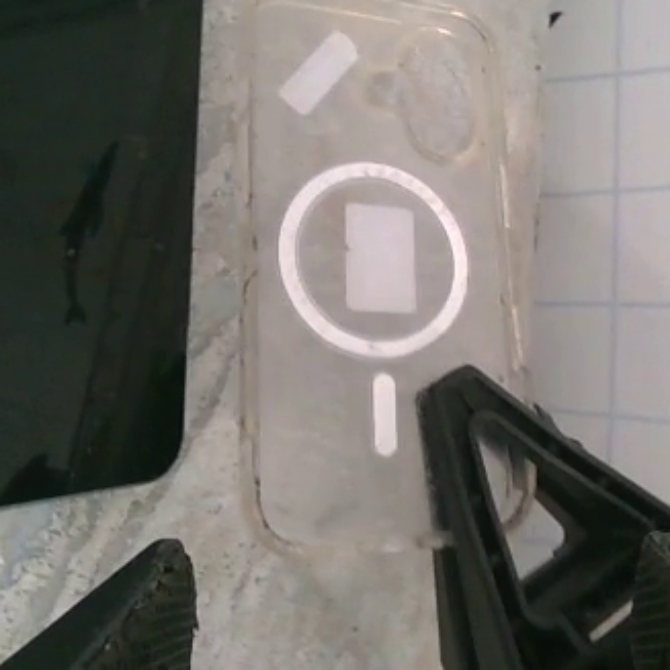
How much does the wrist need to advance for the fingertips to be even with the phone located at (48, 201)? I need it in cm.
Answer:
9.8 cm ahead.
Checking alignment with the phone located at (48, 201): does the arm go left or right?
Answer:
Pretty sure it's left.
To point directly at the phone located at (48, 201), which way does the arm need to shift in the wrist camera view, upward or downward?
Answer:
It has to go up to point at the phone located at (48, 201).
